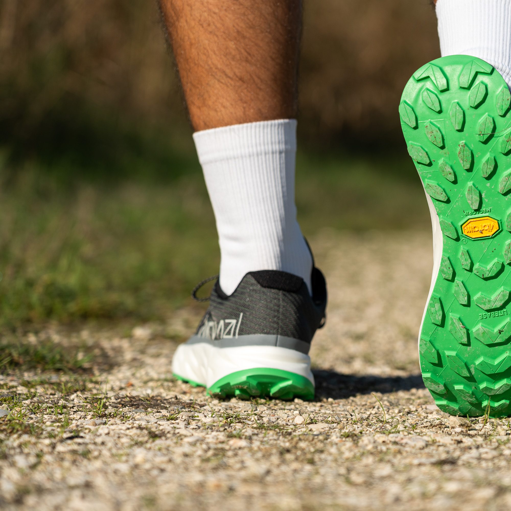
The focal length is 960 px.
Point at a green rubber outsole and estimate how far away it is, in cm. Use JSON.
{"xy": [482, 248], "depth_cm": 71.0}
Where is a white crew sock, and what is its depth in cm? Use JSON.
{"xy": [254, 198], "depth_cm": 79.6}
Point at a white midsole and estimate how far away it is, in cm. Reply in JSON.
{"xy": [235, 361], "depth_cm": 76.9}
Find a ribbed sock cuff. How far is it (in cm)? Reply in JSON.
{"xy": [245, 140], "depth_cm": 78.8}
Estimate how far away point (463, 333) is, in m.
0.707
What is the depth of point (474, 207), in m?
0.711
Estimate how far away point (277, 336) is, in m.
0.778
